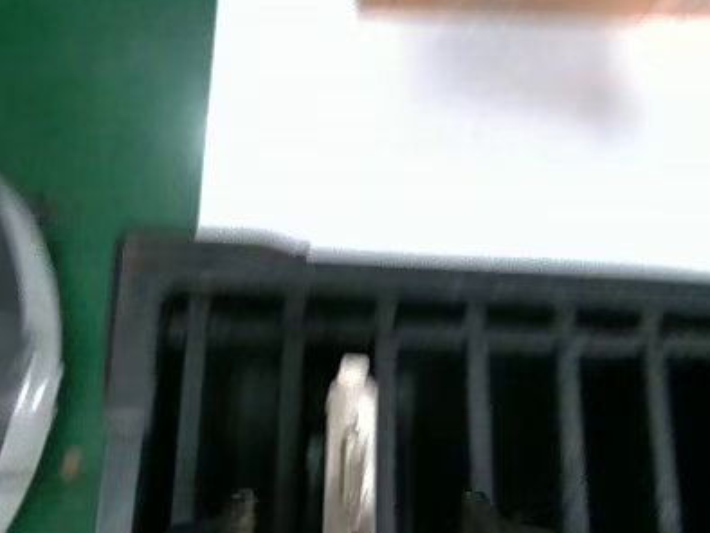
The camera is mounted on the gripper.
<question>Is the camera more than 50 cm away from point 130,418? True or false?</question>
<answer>false</answer>
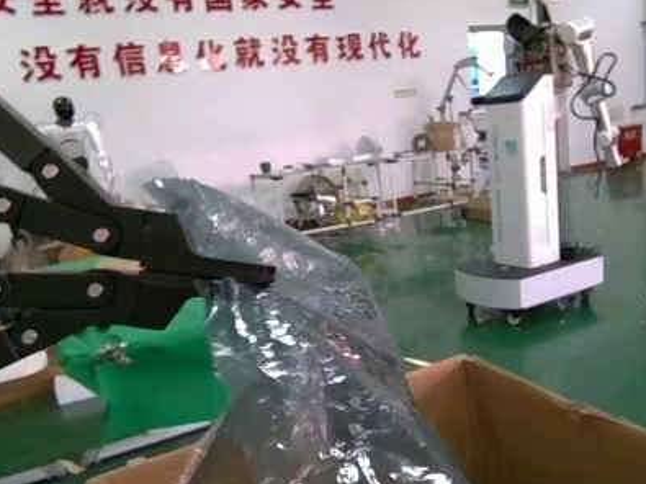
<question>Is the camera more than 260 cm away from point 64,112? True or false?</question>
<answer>true</answer>
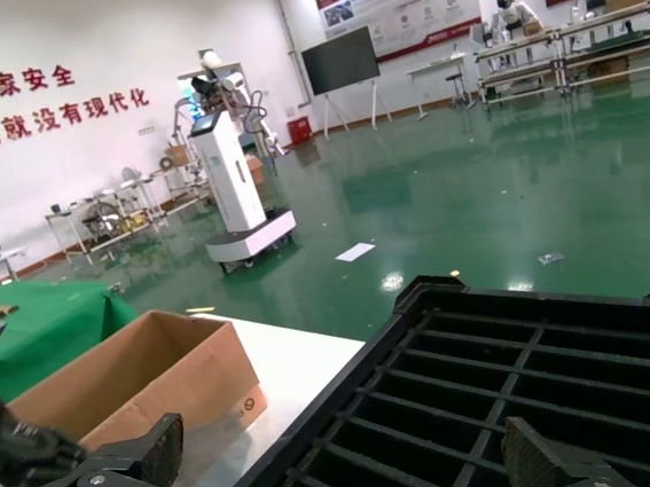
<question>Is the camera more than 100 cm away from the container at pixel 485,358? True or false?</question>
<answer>false</answer>
